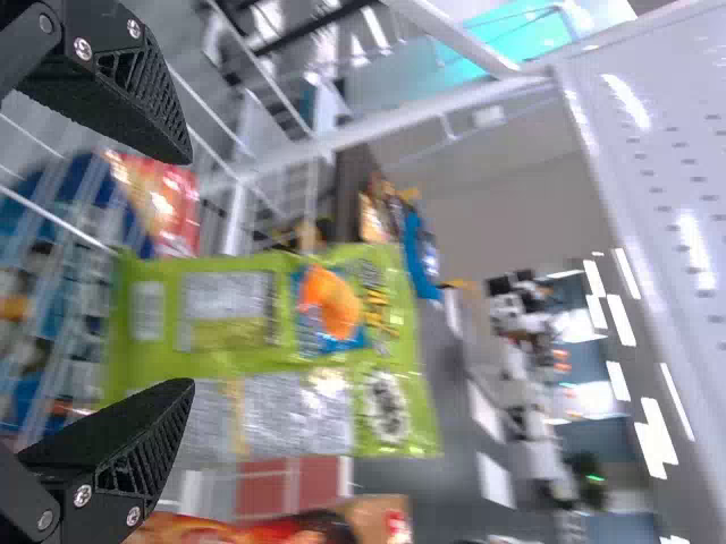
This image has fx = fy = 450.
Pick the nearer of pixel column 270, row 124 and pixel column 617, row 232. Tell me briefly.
Going with pixel column 617, row 232.

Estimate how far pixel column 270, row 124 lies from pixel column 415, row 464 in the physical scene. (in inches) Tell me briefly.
approx 103.2 inches

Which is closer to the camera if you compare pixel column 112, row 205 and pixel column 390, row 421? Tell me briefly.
Pixel column 390, row 421.

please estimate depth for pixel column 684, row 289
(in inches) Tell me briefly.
Somewhere near 10.3 inches.

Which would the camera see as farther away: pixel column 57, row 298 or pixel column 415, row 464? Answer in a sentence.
Pixel column 415, row 464 is deeper.

